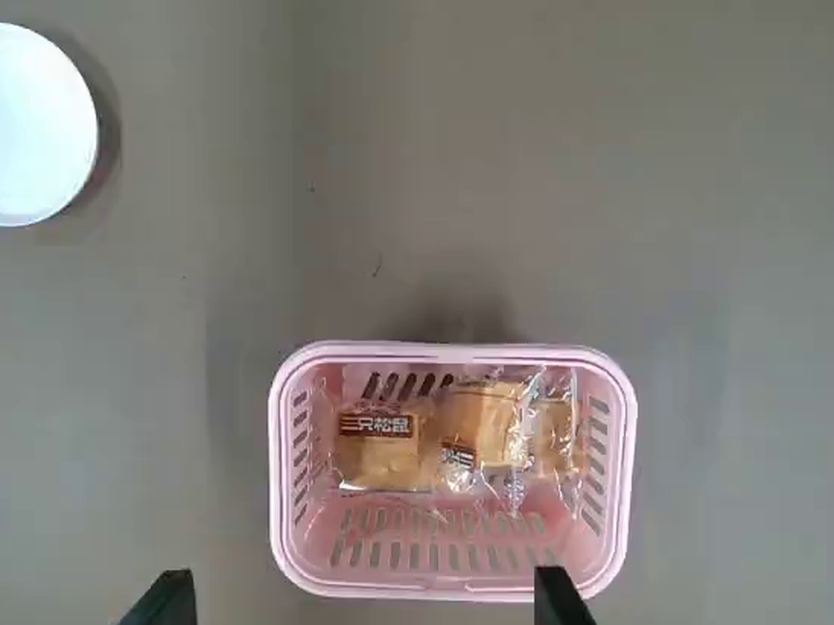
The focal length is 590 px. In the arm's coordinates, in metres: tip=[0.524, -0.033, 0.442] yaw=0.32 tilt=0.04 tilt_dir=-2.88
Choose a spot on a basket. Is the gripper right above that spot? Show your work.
Basket: at (446, 569)
Going straight down, the gripper lands at: (412, 371)
Offset right in the picture: about 0.032 m
Offset up in the picture: about -0.153 m
Picture right, in the arm's axes = (cos(yaw), sin(yaw)) = (cos(0.32), sin(0.32)) = (0.949, 0.315)
Picture up, in the arm's axes = (-sin(yaw), cos(yaw)) = (-0.315, 0.949)
Move = offset right * picture right + offset up * picture up = 0.032 * (0.949, 0.315) + (-0.153) * (-0.315, 0.949) = (0.079, -0.135) m
Target = tip + move = (0.524, -0.033) + (0.079, -0.135) = (0.603, -0.168) m
Distance to move = sqrt(0.079^2 + (-0.135)^2) = 0.156 m
Lined up (within 0.02 m)? 0.156 >= 0.02, so no
